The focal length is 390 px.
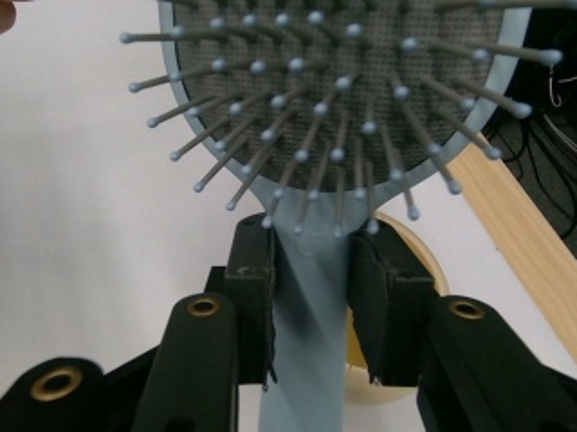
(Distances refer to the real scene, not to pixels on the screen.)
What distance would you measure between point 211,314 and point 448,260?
0.987 ft

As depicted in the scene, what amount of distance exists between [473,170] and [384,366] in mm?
381

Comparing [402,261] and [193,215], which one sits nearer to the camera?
[402,261]

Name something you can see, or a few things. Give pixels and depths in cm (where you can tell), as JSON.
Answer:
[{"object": "cup", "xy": [426, 261]}, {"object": "brush handle", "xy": [314, 297], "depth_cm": 9.5}]

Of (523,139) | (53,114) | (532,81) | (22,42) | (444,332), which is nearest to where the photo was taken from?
(444,332)

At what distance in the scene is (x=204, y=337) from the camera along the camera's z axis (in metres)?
0.06

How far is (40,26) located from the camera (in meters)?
0.35

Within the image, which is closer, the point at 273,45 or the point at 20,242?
the point at 273,45

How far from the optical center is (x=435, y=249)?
333 millimetres

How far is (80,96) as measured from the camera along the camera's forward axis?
1.074 feet

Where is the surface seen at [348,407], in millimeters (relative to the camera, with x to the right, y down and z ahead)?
(40, 127, 260)

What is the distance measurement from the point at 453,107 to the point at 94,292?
0.829 ft

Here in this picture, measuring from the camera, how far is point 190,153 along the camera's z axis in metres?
0.33

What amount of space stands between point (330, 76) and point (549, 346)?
33.3 cm

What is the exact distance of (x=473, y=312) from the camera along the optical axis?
72mm

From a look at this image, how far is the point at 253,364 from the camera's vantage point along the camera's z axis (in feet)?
0.25

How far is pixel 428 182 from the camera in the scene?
368mm

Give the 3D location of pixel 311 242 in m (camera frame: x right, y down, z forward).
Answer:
(0.005, 0.006, 0.094)
